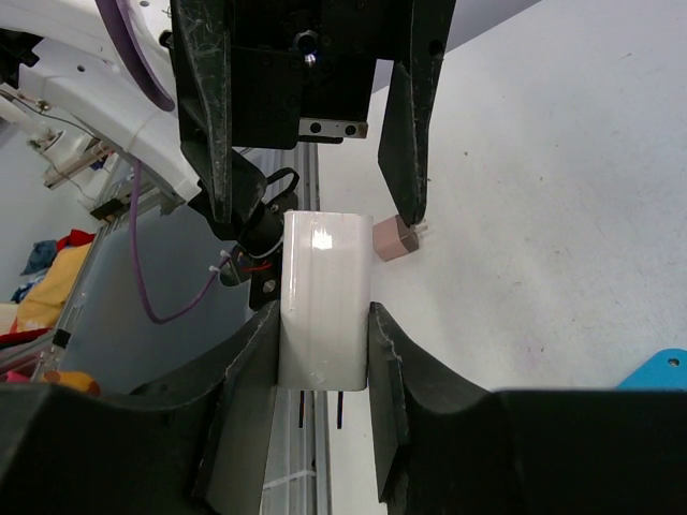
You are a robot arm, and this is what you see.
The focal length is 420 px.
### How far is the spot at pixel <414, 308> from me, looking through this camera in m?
0.421

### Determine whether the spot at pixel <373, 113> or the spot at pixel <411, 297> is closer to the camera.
spot at pixel <411, 297>

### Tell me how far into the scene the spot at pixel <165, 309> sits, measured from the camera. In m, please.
0.660

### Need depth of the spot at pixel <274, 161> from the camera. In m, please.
0.751

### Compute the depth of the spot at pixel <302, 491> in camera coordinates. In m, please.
0.372

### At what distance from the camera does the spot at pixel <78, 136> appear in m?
1.295

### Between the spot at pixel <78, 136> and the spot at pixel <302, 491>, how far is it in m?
1.354

